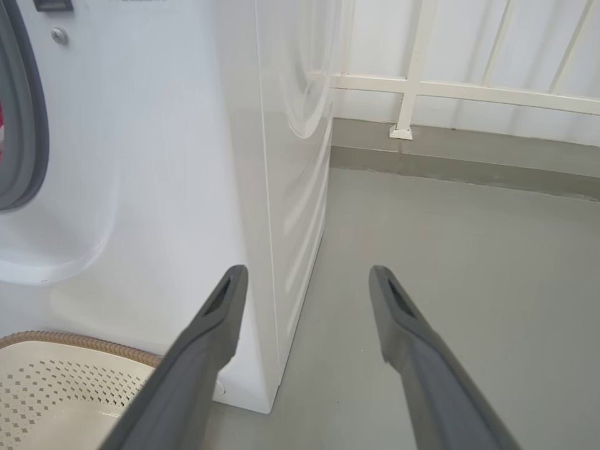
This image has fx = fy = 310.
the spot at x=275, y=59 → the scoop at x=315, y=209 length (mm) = no scoop in this image
